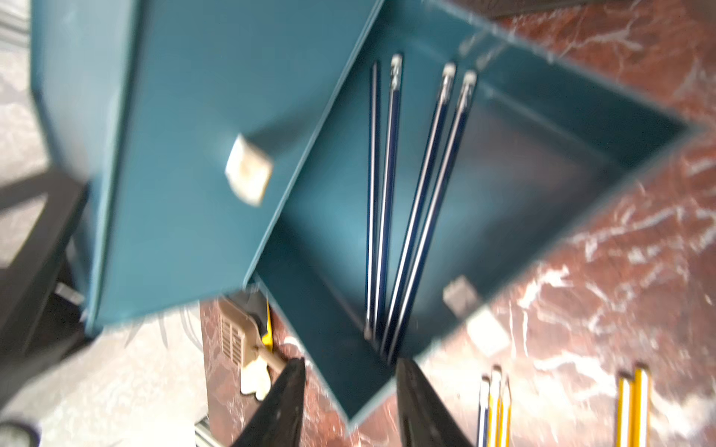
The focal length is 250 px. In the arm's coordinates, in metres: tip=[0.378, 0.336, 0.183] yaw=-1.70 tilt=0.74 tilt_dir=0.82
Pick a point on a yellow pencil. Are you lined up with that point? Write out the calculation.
Yellow pencil: pixel (625, 384)
Going straight down, the gripper lands at: (436, 296)
Offset right in the picture ≈ 0.107 m
Offset up in the picture ≈ -0.055 m
Picture right, in the arm's axes = (cos(yaw), sin(yaw)) = (cos(-1.70), sin(-1.70)) = (-0.129, -0.992)
Picture up, in the arm's axes = (-sin(yaw), cos(yaw)) = (0.992, -0.129)
Move = offset right * picture right + offset up * picture up = 0.107 * (-0.129, -0.992) + (-0.055) * (0.992, -0.129) = (-0.068, -0.099) m
Target = tip + move = (0.378, 0.336) + (-0.068, -0.099) = (0.310, 0.237) m
Distance to move = sqrt((-0.068)^2 + (-0.099)^2) = 0.120 m
Lined up (within 0.02 m)? 0.120 >= 0.02, so no
